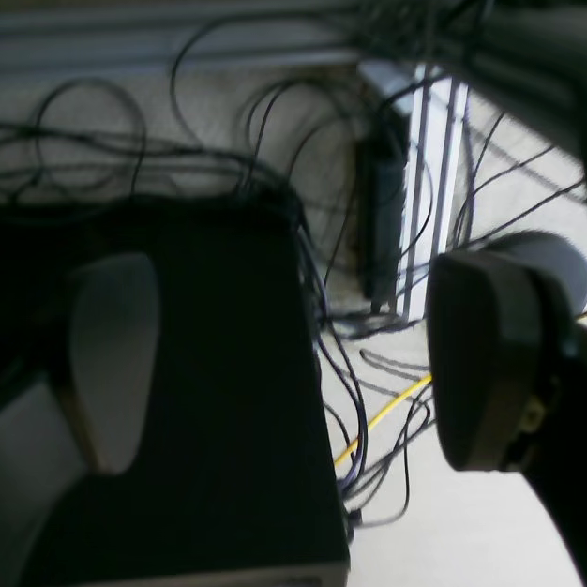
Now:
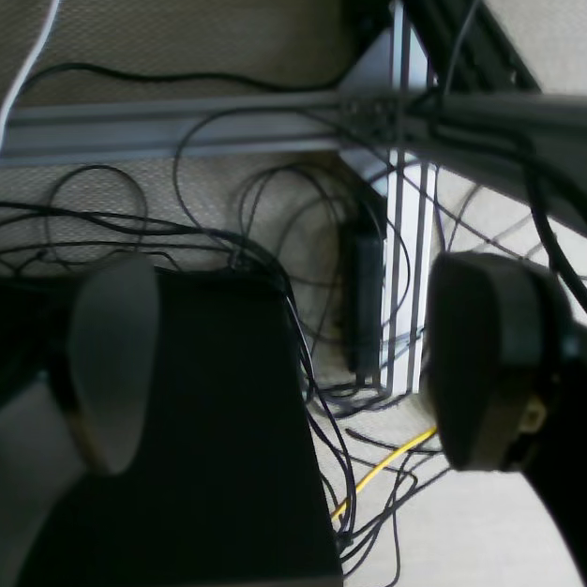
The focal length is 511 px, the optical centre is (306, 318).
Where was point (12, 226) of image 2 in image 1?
[1, 149]
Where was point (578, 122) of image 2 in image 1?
out of view
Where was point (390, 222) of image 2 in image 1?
[413, 145]
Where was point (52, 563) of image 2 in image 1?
[61, 547]
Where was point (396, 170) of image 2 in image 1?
[422, 86]
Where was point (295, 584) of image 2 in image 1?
[301, 570]
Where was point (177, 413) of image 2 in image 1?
[183, 374]
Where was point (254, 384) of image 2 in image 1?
[262, 340]
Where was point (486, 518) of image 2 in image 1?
hidden
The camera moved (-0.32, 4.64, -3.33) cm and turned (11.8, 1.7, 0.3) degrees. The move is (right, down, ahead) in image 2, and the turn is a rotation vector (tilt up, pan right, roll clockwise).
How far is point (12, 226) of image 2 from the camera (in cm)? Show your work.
In image 1: (1, 149)
Lens distortion: small
With the camera's turn undone = (1, 149) rotated by (-11.8, -1.7, -0.3) degrees = (-6, 259)
Parallax in y = 259 − 226 = 33 px
Pixels from centre = 259 − 318 = -59 px
Depth = (focal length × move down − pixels from centre × move ahead) ÷ parallax = (511 × 4.64 − (-59) × (-3.33)) ÷ 33 = (2371.04 − 196.47) ÷ 33 = 2174.57 ÷ 33 = 65.9 cm
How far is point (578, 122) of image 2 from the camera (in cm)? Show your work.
In image 1: out of view, so can't triangulate
Depth ≈ 27.0 cm
